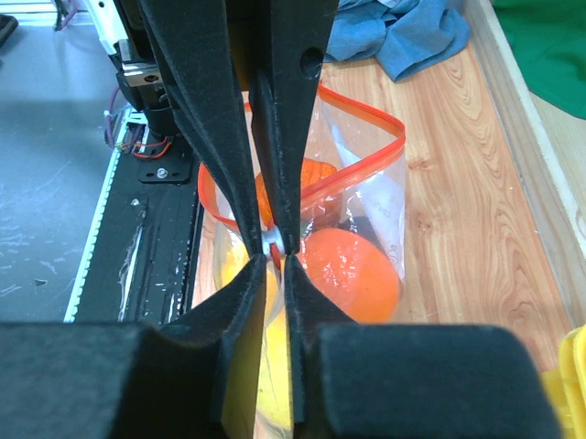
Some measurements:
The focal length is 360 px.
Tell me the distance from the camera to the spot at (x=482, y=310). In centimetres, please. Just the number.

38.5

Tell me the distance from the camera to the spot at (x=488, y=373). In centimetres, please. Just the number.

3.1

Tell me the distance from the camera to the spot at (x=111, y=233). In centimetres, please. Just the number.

44.1

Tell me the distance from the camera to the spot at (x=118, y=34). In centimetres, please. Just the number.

36.2

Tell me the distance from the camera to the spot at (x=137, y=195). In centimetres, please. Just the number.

46.7

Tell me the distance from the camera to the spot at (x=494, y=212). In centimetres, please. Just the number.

44.1

